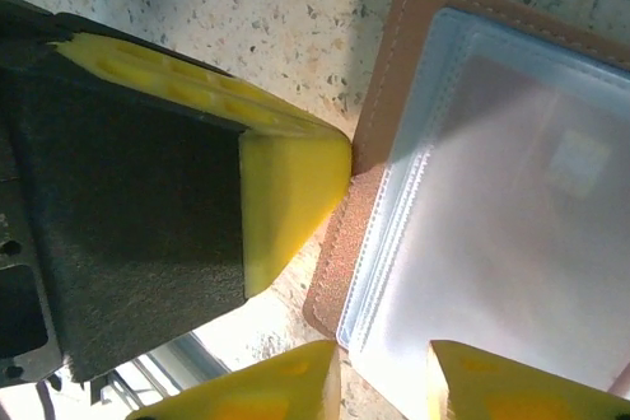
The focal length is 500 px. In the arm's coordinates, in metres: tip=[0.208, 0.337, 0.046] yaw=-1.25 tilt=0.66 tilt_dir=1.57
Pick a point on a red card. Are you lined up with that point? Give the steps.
Red card: pixel (578, 214)
Going straight down, the gripper lands at: (446, 311)
Error right in the image ≈ 0.026 m
Error up in the image ≈ 0.028 m
Image right, in the arm's axes = (cos(yaw), sin(yaw)) = (cos(-1.25), sin(-1.25)) = (0.315, -0.949)
Image up, in the arm's axes = (-sin(yaw), cos(yaw)) = (0.949, 0.315)
Move = error right · image right + error up · image up = 0.026 · (0.315, -0.949) + 0.028 · (0.949, 0.315) = (0.035, -0.016) m
Target = tip + move = (0.208, 0.337) + (0.035, -0.016) = (0.243, 0.321) m
Distance to move = √(0.035² + (-0.016)²) = 0.038 m
Lined up (within 0.02 m)? 0.038 ≥ 0.02, so no
